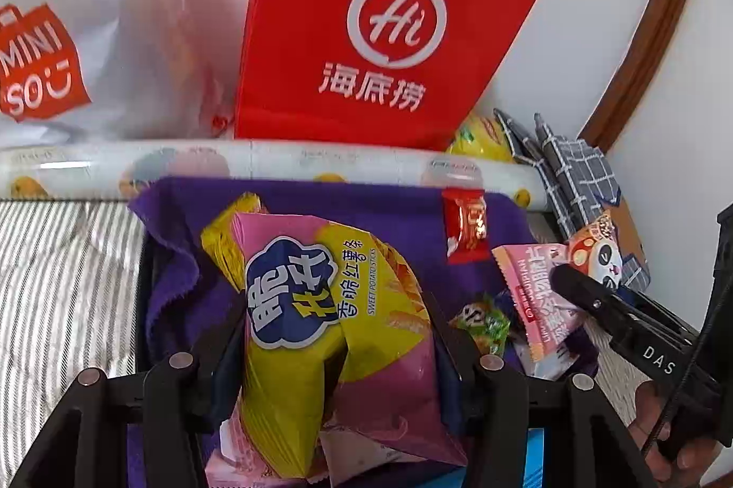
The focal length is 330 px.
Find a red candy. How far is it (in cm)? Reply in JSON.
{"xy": [463, 225], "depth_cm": 27.5}
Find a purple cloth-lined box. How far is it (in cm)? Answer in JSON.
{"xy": [384, 209], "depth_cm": 27.1}
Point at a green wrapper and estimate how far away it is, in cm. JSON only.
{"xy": [485, 320], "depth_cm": 18.1}
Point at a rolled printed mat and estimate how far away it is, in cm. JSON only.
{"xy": [251, 167], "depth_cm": 22.6}
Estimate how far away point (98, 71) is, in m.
0.158
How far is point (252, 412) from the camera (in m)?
0.081
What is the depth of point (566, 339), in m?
0.223
